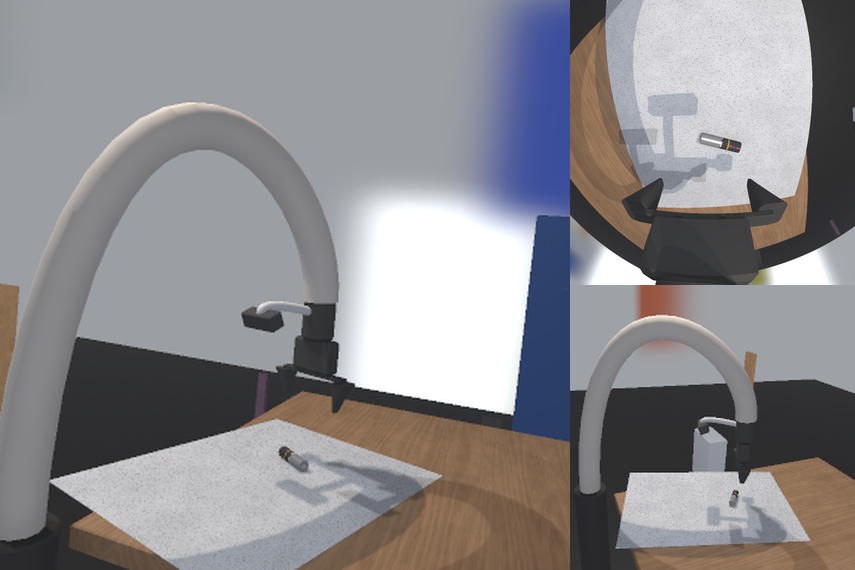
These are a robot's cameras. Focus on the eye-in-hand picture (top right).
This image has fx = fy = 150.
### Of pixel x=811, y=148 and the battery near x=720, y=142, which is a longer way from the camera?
pixel x=811, y=148

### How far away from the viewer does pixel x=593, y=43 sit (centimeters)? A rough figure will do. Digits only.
16

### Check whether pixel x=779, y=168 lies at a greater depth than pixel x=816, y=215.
no

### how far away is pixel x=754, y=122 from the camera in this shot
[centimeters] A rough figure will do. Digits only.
23

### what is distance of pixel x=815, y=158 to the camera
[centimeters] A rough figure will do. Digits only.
128

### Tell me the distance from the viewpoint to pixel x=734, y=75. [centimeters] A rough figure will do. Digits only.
20

